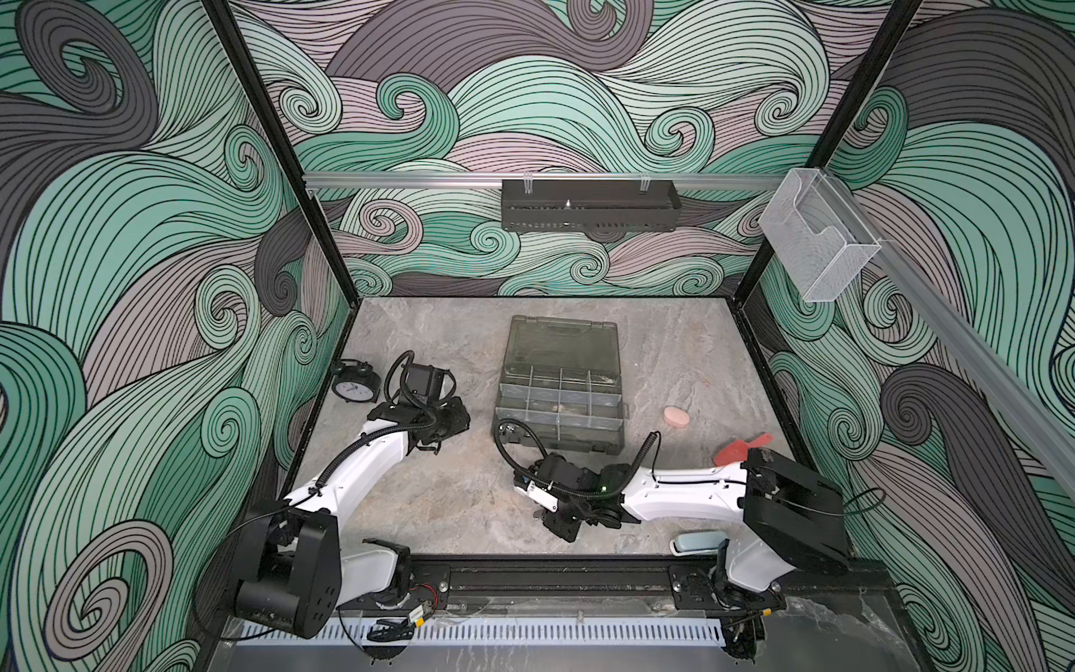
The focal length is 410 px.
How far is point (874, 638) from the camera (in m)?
0.698
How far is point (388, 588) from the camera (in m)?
0.632
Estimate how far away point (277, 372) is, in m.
0.916
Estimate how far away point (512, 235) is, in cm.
112.4
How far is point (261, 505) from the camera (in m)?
0.428
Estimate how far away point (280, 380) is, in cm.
92.1
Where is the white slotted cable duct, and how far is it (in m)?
(445, 630), 0.713 m
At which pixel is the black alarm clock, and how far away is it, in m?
(355, 381), 0.949 m
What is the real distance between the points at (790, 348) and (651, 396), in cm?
38.7
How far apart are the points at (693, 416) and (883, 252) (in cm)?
49.2
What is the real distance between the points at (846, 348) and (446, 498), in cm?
91.2
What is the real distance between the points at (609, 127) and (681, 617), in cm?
97.8
